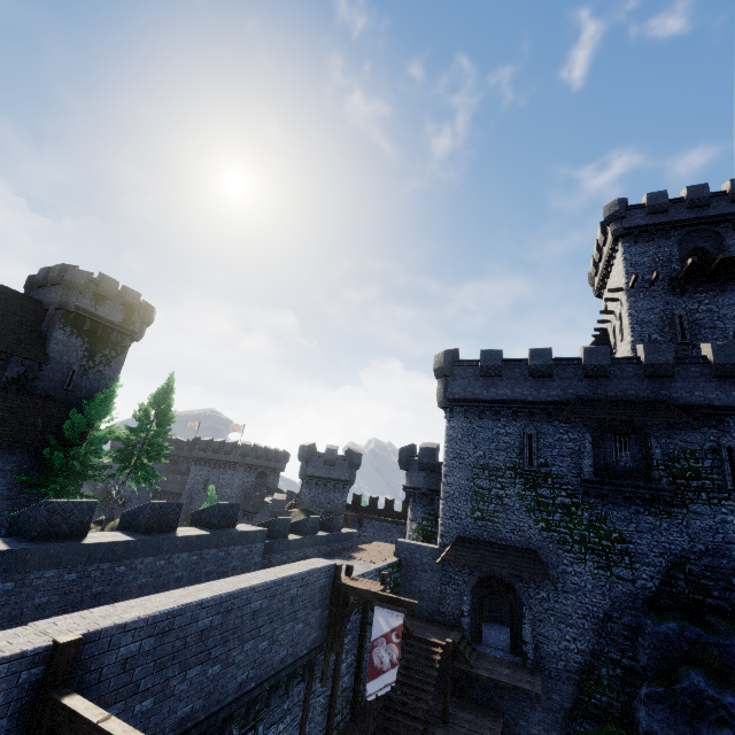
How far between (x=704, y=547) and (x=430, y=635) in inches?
561

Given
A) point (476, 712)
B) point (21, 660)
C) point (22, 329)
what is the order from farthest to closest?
point (22, 329) > point (476, 712) > point (21, 660)

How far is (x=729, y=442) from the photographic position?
18.8 m

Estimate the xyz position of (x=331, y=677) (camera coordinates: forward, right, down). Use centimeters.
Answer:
(1503, -148, 1266)

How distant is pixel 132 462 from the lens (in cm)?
3130

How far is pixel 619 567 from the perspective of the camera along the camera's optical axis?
62.3 feet

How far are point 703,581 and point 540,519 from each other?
7.17 m

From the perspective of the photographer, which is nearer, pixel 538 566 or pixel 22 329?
pixel 538 566

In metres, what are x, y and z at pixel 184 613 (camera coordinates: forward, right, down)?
(8.21, -4.09, 5.50)

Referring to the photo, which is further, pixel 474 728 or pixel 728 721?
pixel 474 728

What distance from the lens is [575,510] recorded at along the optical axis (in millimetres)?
20516

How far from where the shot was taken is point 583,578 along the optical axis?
19.4m

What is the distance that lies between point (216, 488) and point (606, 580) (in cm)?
4969

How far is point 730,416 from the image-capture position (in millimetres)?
19250

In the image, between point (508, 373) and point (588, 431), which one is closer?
point (588, 431)

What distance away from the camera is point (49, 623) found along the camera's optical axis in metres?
6.55

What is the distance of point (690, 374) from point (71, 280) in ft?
145

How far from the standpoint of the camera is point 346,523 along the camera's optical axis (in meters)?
37.0

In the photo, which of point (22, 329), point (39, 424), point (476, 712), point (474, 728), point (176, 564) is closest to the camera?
point (176, 564)

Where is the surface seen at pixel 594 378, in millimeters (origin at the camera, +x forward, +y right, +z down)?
(21984, 13568, 653)

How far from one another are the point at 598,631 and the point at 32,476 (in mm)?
34522

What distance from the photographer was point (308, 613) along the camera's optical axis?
1273 cm

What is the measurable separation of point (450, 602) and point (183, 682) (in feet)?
56.8
